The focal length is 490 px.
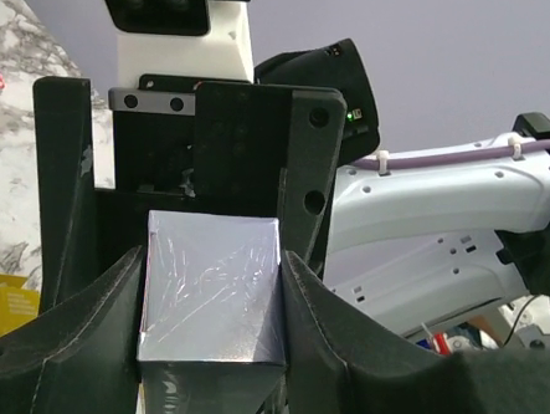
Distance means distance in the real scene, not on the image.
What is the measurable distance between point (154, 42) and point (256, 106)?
0.054m

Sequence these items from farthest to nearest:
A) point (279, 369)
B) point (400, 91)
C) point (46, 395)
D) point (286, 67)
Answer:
1. point (400, 91)
2. point (286, 67)
3. point (279, 369)
4. point (46, 395)

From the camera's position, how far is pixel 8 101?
49.3cm

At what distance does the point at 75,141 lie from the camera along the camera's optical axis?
0.601ft

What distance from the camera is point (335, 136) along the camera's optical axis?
190 mm

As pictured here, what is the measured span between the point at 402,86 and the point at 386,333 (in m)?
0.650

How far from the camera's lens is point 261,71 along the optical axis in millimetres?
290

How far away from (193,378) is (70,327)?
4.5 centimetres

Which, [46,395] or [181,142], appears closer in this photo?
[46,395]

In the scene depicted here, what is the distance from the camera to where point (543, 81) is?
2.233 ft

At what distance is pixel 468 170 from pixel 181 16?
0.241 metres

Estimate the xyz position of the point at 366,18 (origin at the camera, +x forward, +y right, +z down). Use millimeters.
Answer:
(643, 120, -248)

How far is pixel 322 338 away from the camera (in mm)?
86

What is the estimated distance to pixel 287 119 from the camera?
19.9 centimetres

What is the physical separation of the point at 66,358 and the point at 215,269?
0.198ft

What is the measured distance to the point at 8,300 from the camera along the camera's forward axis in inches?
13.31

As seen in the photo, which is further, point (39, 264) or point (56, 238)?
point (39, 264)

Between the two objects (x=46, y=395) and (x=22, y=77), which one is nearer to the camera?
(x=46, y=395)

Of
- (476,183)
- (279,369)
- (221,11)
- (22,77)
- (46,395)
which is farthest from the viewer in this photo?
(22,77)

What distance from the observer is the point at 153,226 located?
133 mm

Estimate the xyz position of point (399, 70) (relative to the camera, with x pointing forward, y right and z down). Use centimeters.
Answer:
(67.7, 16.9, -18.8)

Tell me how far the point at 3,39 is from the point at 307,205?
1.684ft

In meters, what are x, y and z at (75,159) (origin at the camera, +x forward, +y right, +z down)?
(0.182, -0.077, -0.018)
